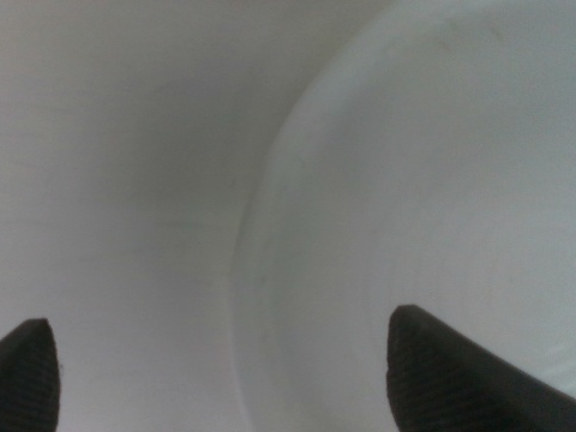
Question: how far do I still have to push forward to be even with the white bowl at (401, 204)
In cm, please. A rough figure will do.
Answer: 4 centimeters

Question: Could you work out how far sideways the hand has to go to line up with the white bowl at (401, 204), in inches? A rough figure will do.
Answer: right 2 inches

